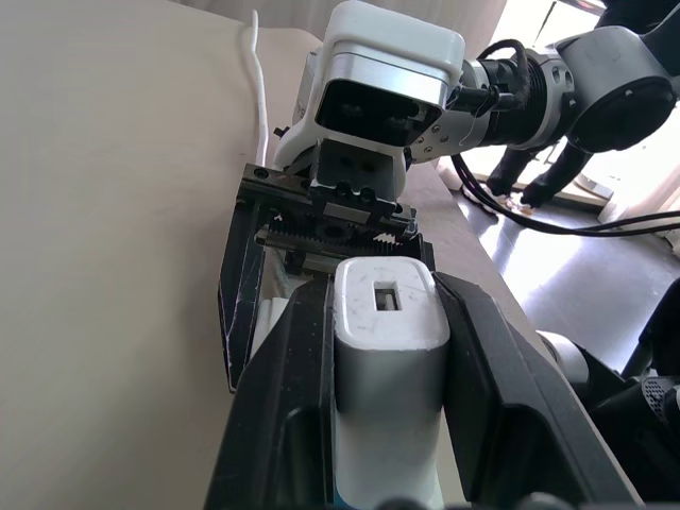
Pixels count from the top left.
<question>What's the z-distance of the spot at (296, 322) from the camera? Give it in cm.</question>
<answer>7.6</answer>
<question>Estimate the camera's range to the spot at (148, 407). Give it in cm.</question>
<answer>15.0</answer>
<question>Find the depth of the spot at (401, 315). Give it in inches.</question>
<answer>3.3</answer>
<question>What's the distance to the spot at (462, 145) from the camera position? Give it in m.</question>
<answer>0.292</answer>
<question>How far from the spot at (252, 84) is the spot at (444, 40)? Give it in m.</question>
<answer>0.327</answer>
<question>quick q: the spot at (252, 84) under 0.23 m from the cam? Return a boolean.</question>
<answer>False</answer>
